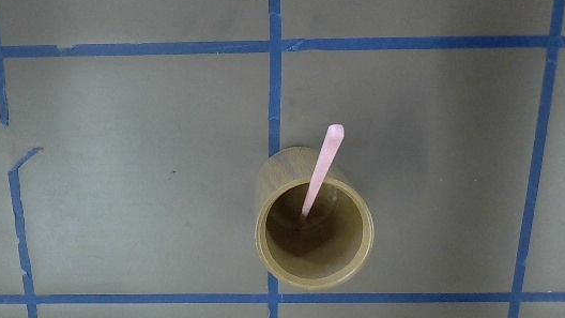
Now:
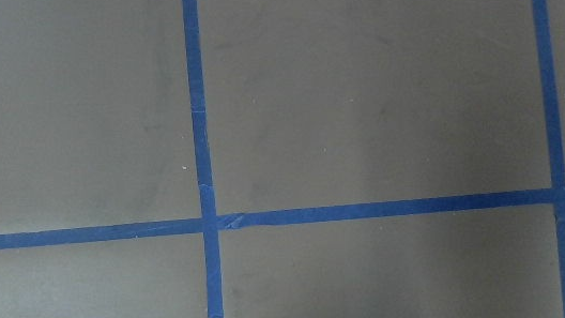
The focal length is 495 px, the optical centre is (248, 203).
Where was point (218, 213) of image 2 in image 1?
[283, 37]
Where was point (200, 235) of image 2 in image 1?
[267, 54]
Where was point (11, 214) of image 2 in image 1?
[119, 27]
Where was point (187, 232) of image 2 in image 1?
[257, 51]
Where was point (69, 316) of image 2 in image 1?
[163, 111]
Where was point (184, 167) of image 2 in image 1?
out of view
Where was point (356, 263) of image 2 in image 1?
[386, 85]
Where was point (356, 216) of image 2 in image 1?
[391, 47]
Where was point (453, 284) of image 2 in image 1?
[457, 106]
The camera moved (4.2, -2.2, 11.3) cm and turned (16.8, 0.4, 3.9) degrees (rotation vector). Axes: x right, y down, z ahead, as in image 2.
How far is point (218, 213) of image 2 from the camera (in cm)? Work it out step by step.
Same point in image 1: (283, 37)
Lens distortion: small
Corrected for the turn = (283, 37) rotated by (-16.8, -0.4, -3.9) degrees = (272, 186)
Disparity in x = 272 - 218 = 54 px
Pixels from centre = 272 - 248 = 24 px
Depth = (focal length * move right - pixels from centre * move ahead) / disparity = (495 * 4.2 - 24 * 11.3) / 54 = (2079 - 271.2) / 54 = 1807.8 / 54 = 33.5 cm
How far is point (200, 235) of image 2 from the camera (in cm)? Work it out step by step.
Same point in image 1: (267, 54)
Lens distortion: small
Corrected for the turn = (267, 54) rotated by (-16.8, -0.4, -3.9) degrees = (258, 203)
Disparity in x = 258 - 200 = 58 px
Pixels from centre = 258 - 248 = 10 px
Depth = (focal length * move right - pixels from centre * move ahead) / disparity = (495 * 4.2 - 10 * 11.3) / 58 = (2079 - 113) / 58 = 1966 / 58 = 33.9 cm
